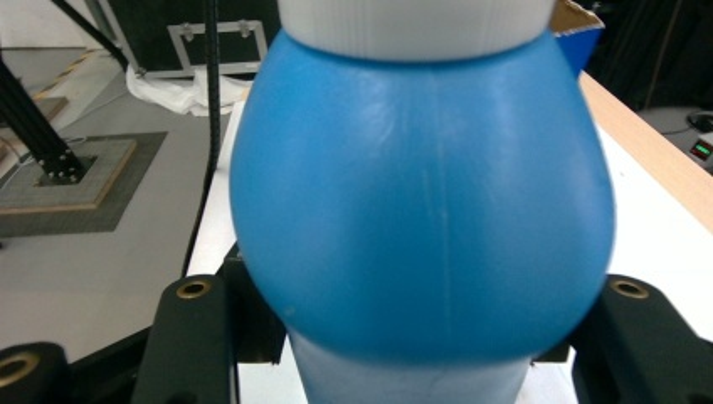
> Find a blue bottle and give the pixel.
(421, 209)
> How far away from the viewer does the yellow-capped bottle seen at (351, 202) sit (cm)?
No yellow-capped bottle visible.
